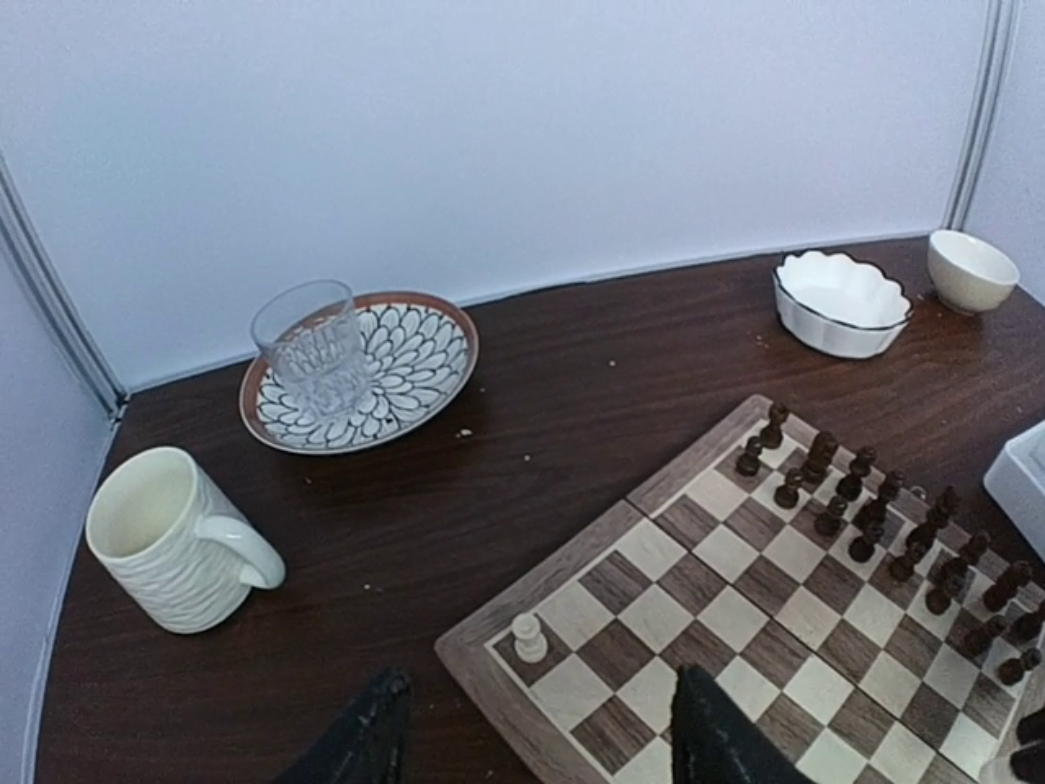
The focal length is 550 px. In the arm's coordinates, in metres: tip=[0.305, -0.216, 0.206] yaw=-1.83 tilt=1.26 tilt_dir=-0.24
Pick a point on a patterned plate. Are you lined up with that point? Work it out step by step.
Patterned plate: pixel (418, 338)
Where the gripper would land if lowered straight down: below the picture
Offset right in the picture ≈ -0.123 m
Offset up in the picture ≈ 0.370 m
Picture right, in the arm's axes = (cos(yaw), sin(yaw)) = (cos(-1.83), sin(-1.83)) = (-0.256, -0.967)
Picture up, in the arm's axes = (-sin(yaw), cos(yaw)) = (0.967, -0.256)
Move = offset right × picture right + offset up × picture up = -0.123 × (-0.256, -0.967) + 0.370 × (0.967, -0.256) = (0.389, 0.024) m
Target = tip + move = (0.305, -0.216) + (0.389, 0.024) = (0.694, -0.192) m
Distance to move = √(0.389² + 0.024²) = 0.390 m
Lined up (within 0.02 m)? 0.390 ≥ 0.02, so no
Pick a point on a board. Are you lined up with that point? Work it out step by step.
Board: pixel (694, 572)
Where the gripper would land if lowered straight down: below the picture
Offset right in the picture ≈ 0.076 m
Offset up in the picture ≈ 0.120 m
Picture right, in the arm's axes = (cos(yaw), sin(yaw)) = (cos(-1.83), sin(-1.83)) = (-0.256, -0.967)
Picture up, in the arm's axes = (-sin(yaw), cos(yaw)) = (0.967, -0.256)
Move = offset right × picture right + offset up × picture up = 0.076 × (-0.256, -0.967) + 0.120 × (0.967, -0.256) = (0.097, -0.104) m
Target = tip + move = (0.305, -0.216) + (0.097, -0.104) = (0.402, -0.320) m
Distance to move = √(0.097² + (-0.104)²) = 0.142 m
Lined up (within 0.02 m)? 0.142 ≥ 0.02, so no
